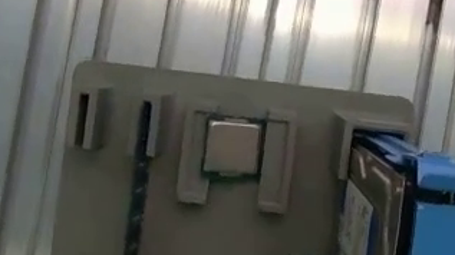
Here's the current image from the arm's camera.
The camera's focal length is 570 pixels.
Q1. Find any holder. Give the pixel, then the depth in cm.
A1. <180, 244>, 34.0 cm

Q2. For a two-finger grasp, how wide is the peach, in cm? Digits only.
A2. peach not found

